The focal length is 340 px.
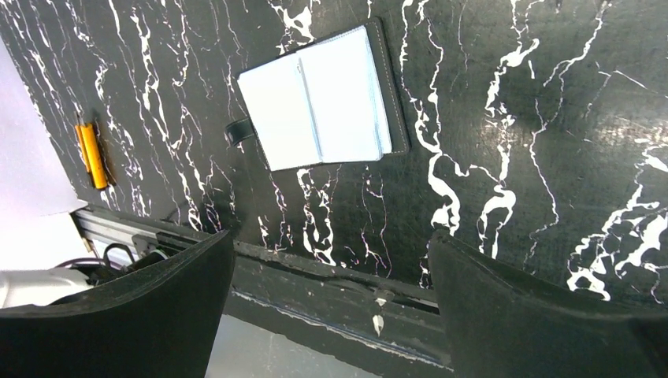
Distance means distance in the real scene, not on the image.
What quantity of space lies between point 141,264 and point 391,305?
0.401m

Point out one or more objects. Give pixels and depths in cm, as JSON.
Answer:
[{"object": "table", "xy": [331, 237], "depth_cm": 35.9}]

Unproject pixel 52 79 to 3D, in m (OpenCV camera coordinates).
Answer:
(-0.447, -0.179, 0.535)

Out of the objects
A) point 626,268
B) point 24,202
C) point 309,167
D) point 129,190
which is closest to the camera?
point 626,268

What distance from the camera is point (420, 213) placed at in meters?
0.293

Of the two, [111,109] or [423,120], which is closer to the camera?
[423,120]

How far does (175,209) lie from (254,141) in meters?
0.221

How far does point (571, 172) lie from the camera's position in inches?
8.75

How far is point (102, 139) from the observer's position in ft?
1.738

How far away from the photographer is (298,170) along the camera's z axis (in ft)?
1.132

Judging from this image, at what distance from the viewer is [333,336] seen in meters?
0.422

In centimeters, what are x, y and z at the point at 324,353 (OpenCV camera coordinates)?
(-1.4, 21.3, 45.0)

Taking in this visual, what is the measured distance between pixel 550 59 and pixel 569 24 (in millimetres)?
20

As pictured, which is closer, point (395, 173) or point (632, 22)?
point (632, 22)

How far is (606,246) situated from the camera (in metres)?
0.229

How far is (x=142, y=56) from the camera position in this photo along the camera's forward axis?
1.308 ft

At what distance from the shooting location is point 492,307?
0.291 ft

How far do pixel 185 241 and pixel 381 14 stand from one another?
0.435 meters
